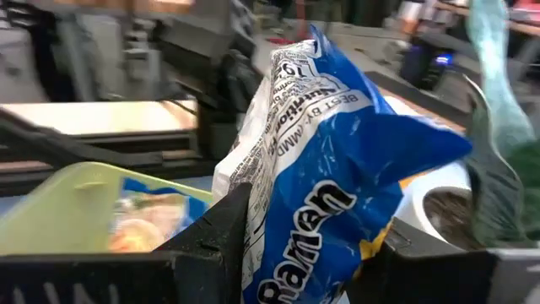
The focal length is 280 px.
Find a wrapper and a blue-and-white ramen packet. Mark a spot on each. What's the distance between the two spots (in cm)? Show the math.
Wrapper: at (278, 253), depth: about 6.9 cm
Blue-and-white ramen packet: at (337, 169), depth: about 6.1 cm
Gap in the image plane: about 2.5 cm
Depth gap = 6.9 - 6.1 = 0.8 cm
Total distance = sqrt(gap in the image plane^2 + depth gap^2) = sqrt(2.5^2 + 0.8^2) = 2.6 cm
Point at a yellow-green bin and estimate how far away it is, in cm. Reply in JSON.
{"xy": [76, 198], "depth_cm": 20.5}
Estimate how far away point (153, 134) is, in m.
0.31
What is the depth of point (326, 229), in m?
0.06
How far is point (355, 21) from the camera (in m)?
4.88
